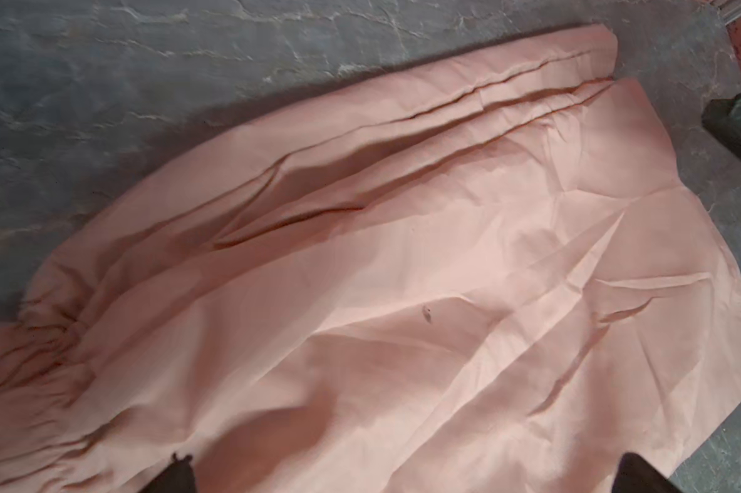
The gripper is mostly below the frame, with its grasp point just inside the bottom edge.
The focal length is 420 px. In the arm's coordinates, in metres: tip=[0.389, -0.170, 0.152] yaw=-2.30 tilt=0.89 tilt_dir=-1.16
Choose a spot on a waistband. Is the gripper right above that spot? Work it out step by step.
Waistband: pixel (4, 425)
Going straight down, the gripper lands at: (294, 440)
Offset right in the picture ≈ -0.094 m
Offset up in the picture ≈ 0.009 m
Picture right, in the arm's axes = (cos(yaw), sin(yaw)) = (cos(-2.30), sin(-2.30)) = (-0.666, -0.746)
Picture up, in the arm's axes = (-sin(yaw), cos(yaw)) = (0.746, -0.666)
Move = offset right × picture right + offset up × picture up = -0.094 × (-0.666, -0.746) + 0.009 × (0.746, -0.666) = (0.069, 0.064) m
Goal = tip + move = (0.389, -0.170) + (0.069, 0.064) = (0.458, -0.106) m
Length of the move = √(0.069² + 0.064²) = 0.094 m
Lined up (within 0.02 m)? 0.094 ≥ 0.02, so no
